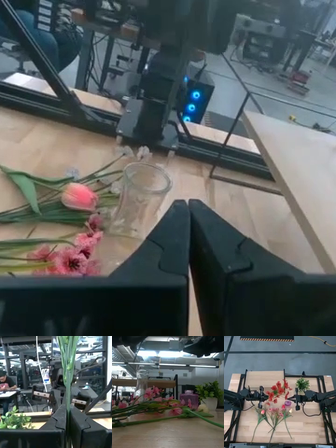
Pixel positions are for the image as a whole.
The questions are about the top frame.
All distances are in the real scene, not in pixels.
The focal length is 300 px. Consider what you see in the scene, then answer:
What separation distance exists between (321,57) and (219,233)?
518.8 cm

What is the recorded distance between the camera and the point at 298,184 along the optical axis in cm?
34.3

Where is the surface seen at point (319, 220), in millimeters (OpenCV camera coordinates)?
(144, 50, 291)

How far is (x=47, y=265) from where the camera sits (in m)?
0.307

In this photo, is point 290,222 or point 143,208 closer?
point 143,208

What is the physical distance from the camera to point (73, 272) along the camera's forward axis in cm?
26.5

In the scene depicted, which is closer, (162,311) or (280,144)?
(162,311)

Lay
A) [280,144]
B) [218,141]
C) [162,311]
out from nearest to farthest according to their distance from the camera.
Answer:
1. [162,311]
2. [280,144]
3. [218,141]

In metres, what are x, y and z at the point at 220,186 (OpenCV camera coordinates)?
(0.099, 0.034, 0.572)

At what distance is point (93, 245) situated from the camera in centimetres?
31.0

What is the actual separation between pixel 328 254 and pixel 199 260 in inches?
8.36

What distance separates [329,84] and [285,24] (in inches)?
185.30

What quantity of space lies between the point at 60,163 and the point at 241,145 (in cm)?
41.8

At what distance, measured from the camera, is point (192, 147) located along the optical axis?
627 millimetres

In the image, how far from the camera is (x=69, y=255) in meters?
0.268

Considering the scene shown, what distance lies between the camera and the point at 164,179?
0.939 feet

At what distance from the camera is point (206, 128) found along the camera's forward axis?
753 millimetres

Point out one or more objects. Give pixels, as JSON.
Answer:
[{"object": "clear glass vase", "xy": [140, 198]}]
